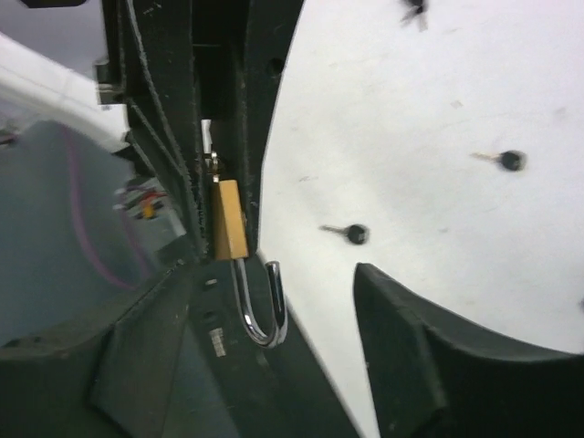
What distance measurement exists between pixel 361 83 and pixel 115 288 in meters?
0.481

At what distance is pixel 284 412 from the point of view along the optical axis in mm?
488

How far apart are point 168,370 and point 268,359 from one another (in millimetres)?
415

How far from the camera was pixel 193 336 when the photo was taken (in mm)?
537

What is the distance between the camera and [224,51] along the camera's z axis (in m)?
0.159

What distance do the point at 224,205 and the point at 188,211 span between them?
0.024 metres

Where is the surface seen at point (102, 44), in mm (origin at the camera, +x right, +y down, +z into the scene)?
(-336, -310, 686)

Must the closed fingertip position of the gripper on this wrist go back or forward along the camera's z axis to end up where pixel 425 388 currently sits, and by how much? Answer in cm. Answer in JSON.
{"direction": "back", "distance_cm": 7.1}

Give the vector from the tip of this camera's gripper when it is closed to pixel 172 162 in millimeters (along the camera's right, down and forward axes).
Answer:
(-46, -43, 27)

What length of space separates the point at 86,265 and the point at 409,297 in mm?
610

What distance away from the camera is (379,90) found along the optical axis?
1.936 feet

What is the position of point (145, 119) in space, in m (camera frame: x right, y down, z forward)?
(-0.063, -0.043, 0.169)

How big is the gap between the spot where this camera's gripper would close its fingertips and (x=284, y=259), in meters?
0.399

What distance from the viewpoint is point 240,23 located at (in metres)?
0.142

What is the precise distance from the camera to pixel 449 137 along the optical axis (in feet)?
1.803

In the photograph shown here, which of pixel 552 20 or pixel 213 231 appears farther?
pixel 552 20

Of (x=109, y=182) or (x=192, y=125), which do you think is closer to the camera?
(x=192, y=125)

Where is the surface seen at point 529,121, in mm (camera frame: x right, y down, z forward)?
(317, -130, 534)

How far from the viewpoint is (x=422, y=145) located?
0.554 meters

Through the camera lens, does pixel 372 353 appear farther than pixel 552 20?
No

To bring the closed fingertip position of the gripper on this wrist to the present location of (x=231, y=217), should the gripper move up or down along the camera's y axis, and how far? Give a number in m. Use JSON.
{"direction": "up", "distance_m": 0.019}

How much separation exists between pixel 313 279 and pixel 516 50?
0.433 metres

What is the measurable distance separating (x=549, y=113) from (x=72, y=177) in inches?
28.61

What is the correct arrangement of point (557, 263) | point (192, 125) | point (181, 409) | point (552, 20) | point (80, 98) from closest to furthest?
point (192, 125), point (80, 98), point (557, 263), point (181, 409), point (552, 20)

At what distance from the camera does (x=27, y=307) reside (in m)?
0.604

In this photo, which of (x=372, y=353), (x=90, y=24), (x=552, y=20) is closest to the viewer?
(x=372, y=353)

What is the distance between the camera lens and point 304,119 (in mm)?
602
